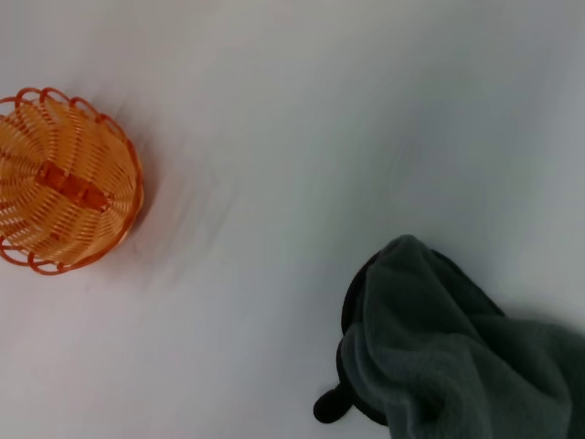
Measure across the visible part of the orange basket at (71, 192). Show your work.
Physical span: about 12.6 cm
Edge pixels: (71, 99), (71, 269)
Span in the image = 269 - 99 = 170 px
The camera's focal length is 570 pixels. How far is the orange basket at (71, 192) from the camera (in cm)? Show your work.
Depth = focal length * physical span / span in the image = 570 * 12.6 / 170 = 42.2 cm
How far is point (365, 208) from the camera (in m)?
0.387
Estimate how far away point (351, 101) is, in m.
0.391
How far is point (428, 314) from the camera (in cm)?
34.7
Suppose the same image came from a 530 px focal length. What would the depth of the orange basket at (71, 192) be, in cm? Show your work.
Depth = focal length * physical span / span in the image = 530 * 12.6 / 170 = 39.3 cm
